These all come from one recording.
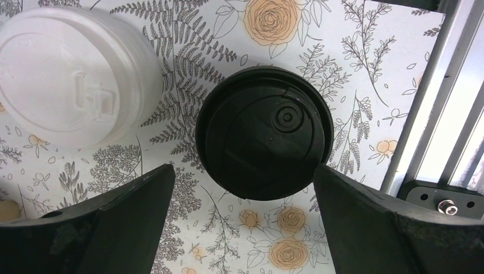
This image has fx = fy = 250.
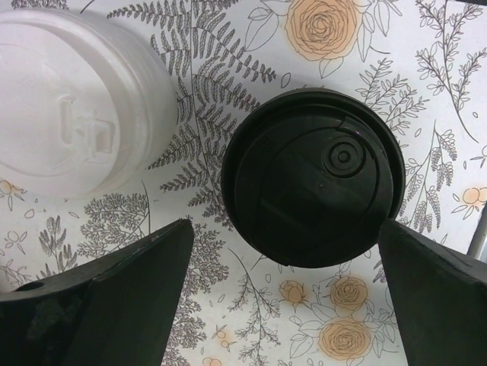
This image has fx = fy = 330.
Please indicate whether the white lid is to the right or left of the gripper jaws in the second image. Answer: Left
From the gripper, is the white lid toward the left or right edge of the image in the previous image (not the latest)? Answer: Left
